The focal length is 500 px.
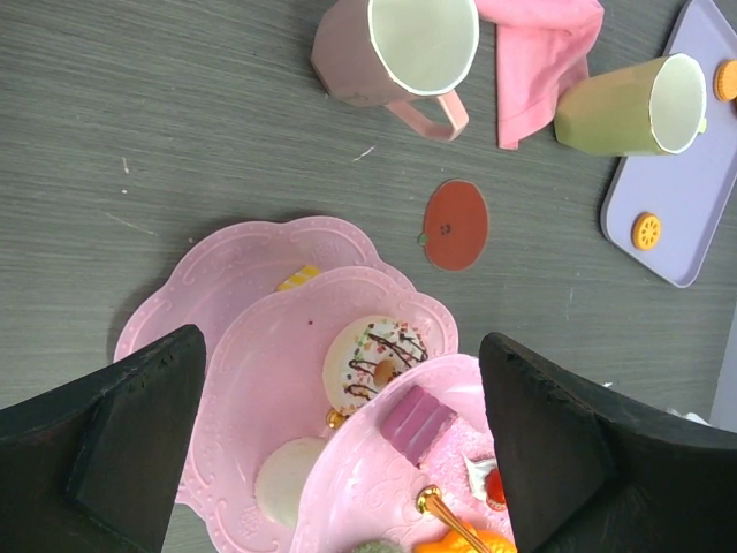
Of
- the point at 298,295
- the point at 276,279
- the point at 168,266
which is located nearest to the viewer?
the point at 298,295

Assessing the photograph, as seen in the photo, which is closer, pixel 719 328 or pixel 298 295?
pixel 298 295

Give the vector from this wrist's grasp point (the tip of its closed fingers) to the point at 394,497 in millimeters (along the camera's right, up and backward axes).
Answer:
(20, -81, -76)

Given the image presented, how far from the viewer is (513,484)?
0.392 ft

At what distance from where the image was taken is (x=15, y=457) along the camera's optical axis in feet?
0.202

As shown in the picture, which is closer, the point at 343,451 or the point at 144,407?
the point at 144,407

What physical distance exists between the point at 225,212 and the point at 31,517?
32.3 cm

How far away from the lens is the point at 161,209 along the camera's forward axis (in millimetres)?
349

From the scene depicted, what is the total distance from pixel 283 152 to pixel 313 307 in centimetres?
15.4

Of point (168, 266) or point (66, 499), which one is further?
point (168, 266)

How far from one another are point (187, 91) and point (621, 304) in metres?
0.553

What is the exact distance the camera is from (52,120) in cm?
30.8

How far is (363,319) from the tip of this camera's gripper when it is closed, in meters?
0.155

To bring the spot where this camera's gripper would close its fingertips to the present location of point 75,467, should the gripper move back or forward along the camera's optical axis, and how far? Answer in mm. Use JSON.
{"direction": "back", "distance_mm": 73}

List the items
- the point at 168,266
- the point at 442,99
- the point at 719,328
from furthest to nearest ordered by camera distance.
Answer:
the point at 719,328
the point at 168,266
the point at 442,99

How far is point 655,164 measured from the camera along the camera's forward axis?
24.18 inches

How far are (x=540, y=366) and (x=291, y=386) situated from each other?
21.0 cm

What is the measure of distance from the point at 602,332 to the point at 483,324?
0.199 meters

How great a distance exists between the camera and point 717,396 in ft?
2.605

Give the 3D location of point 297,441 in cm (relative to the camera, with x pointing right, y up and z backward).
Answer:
(-4.4, -10.3, -30.8)

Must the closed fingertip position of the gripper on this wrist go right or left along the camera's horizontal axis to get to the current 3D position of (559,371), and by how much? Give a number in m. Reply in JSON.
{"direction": "right", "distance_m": 0.050}

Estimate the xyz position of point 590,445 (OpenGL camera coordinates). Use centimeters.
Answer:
(3.6, -2.8, -8.3)

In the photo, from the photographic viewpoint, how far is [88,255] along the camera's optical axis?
1.082 feet

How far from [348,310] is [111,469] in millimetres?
218

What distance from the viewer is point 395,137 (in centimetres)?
43.4

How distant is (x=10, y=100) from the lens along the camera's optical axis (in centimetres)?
29.6

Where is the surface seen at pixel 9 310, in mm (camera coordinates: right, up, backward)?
(-234, -22, -312)
